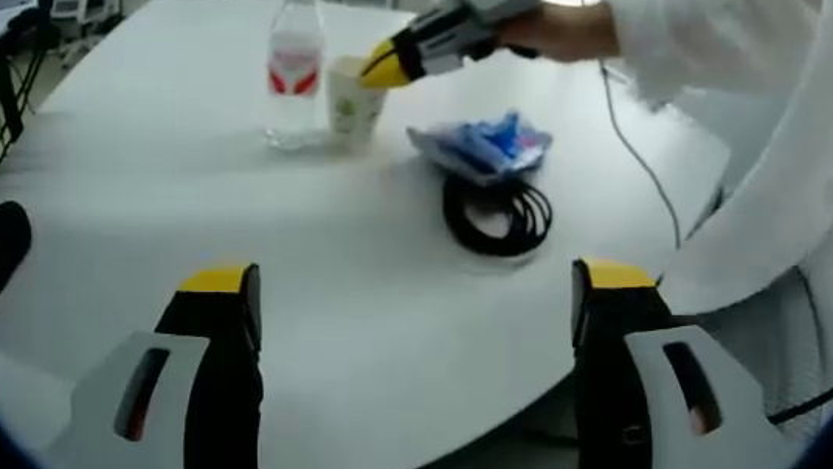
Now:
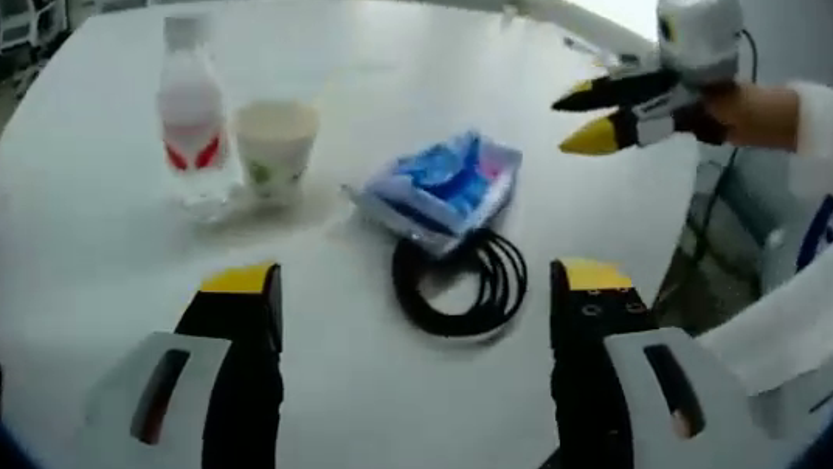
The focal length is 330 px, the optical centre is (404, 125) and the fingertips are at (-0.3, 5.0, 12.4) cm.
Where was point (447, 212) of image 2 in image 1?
[491, 153]
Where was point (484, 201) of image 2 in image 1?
[520, 157]
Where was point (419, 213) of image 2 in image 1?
[468, 154]
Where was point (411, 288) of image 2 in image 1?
[458, 213]
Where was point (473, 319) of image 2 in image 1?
[506, 243]
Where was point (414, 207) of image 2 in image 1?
[464, 149]
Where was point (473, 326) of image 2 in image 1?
[506, 250]
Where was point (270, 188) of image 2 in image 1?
[351, 123]
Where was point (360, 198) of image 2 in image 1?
[421, 139]
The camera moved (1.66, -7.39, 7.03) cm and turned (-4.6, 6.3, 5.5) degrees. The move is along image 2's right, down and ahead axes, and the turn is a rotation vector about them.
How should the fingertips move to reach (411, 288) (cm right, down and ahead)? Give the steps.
In image 1: (458, 213)
Lens distortion: too large to triangulate
Depth ≈ 23.1 cm
Right of the camera ≈ 0.5 cm
Down from the camera ≈ 12.4 cm
From the fingertips = (right, down, depth) − fingertips = (0.5, 12.4, 23.1) − (-0.3, 5.0, 12.4) = (0.8, 7.4, 10.7) cm
Is that point where the fingertips would close? no
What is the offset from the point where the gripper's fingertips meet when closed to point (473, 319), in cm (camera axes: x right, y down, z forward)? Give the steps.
In image 1: (506, 243)
Lens distortion: too large to triangulate
Depth ≈ 21.9 cm
Right of the camera ≈ 5.3 cm
Down from the camera ≈ 14.9 cm
From the fingertips = (right, down, depth) − fingertips = (5.3, 14.9, 21.9) − (-0.3, 5.0, 12.4) = (5.6, 9.9, 9.5) cm
Is that point where the fingertips would close? no
